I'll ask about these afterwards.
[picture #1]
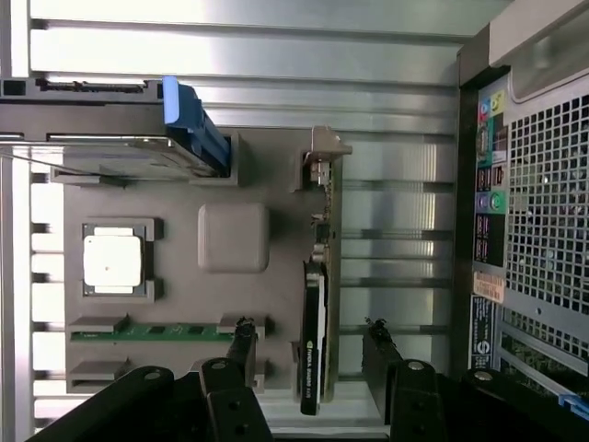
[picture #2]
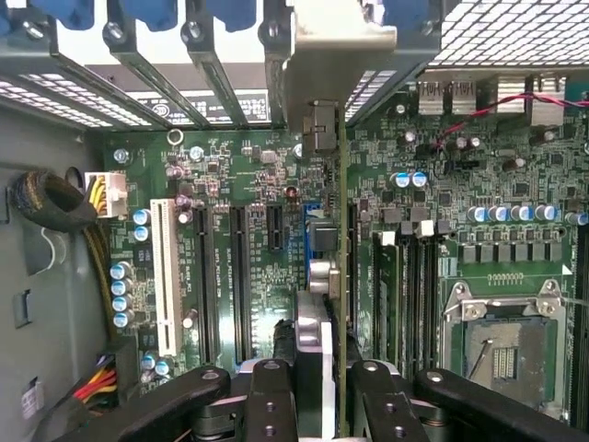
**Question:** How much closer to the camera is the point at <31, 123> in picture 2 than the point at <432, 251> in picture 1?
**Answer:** 5.7 inches

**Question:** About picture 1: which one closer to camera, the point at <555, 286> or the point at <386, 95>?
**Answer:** the point at <555, 286>

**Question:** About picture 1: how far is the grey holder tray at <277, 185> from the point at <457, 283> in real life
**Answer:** 6.3 inches

